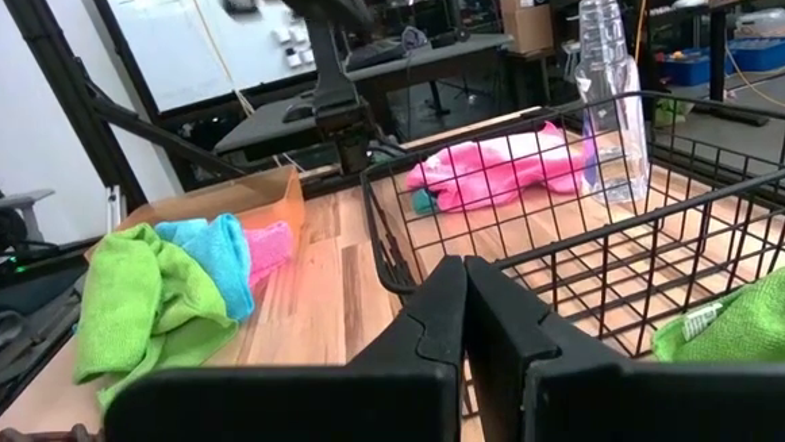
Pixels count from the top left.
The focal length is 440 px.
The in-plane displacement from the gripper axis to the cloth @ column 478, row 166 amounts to 0.06 m to the right and 0.10 m down.
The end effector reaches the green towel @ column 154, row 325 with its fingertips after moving 0.25 m to the left, 0.18 m down and 0.22 m forward.
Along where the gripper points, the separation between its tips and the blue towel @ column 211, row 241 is 0.30 m.
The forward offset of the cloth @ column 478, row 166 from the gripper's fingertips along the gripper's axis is 0.43 m.
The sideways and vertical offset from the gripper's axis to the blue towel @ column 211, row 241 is 0.23 m to the left and 0.14 m down.
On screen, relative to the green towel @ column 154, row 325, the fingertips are higher.
